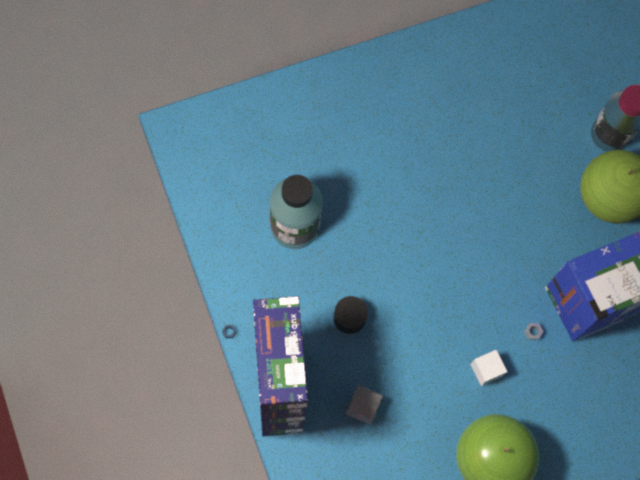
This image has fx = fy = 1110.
Any idea how far the spot at pixel (533,408) is from the box seen at (280,365)?
1) 31.7 cm
2) 88.3 cm
3) 52.9 cm
1

Any idea how far the cube seen at (364,404) is from the bottle seen at (618,120)?
1) 22.4 cm
2) 39.7 cm
2

Any idea how far the spot at pixel (358,112) is from the spot at pixel (420,155)?
1) 13.8 cm
2) 8.4 cm
2

